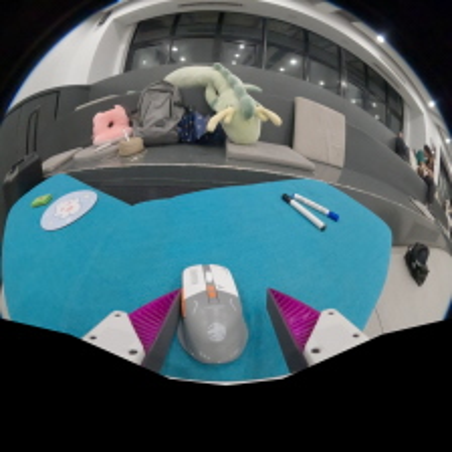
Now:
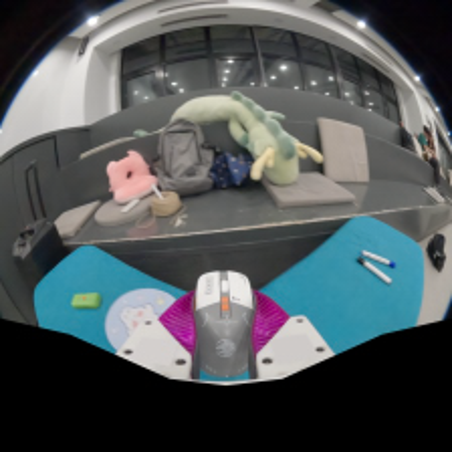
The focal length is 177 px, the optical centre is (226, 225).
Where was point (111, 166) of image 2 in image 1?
[98, 116]
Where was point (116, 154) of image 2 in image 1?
[104, 107]
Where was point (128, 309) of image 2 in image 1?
[63, 202]
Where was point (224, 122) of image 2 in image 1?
[202, 87]
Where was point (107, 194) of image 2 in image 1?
[89, 141]
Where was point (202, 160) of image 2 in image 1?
[172, 115]
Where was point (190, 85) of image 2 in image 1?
[192, 59]
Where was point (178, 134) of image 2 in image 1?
[158, 92]
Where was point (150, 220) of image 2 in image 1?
[113, 158]
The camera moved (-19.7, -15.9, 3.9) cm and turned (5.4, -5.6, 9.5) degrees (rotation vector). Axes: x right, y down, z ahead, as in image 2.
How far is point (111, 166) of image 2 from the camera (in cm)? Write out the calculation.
In image 1: (98, 116)
Lens distortion: too large to triangulate
Estimated depth: about 87.9 cm
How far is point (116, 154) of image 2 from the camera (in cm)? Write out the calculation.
In image 1: (104, 107)
Lens distortion: too large to triangulate
Estimated depth: about 96.7 cm
